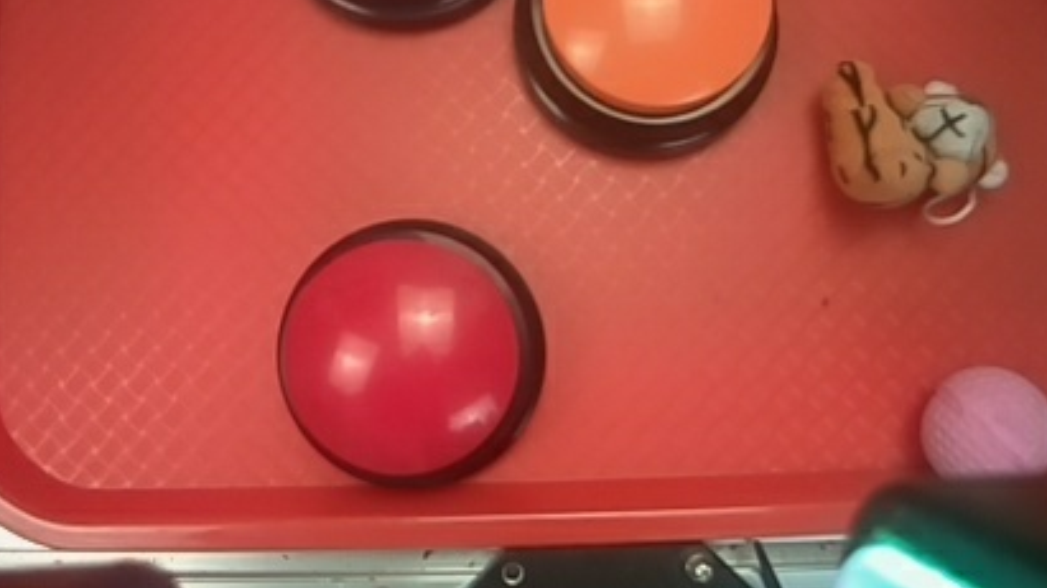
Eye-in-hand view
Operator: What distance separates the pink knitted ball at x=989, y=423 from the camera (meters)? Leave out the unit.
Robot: 0.252
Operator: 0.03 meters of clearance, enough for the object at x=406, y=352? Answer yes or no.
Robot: No.
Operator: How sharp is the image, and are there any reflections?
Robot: The image is slightly soft, with bright reflections on the shiny domes.
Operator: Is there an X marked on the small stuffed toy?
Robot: Yes, a dark X
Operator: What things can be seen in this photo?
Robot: Red tray, domed push buttons, small plush toy, pinkish-purple ball, part of the gripper
